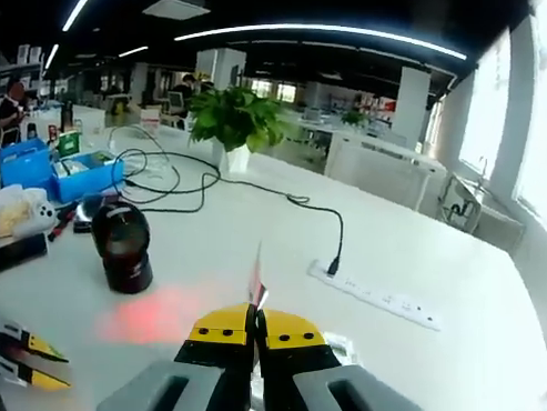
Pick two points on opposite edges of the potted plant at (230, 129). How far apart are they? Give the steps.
Actual size ≈ 30.6 cm
Opposite edges: (191, 129), (282, 129)
Apparent size = 282 - 191 = 91 px
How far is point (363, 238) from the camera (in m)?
0.567
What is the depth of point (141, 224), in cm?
29.4
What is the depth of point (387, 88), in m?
4.375
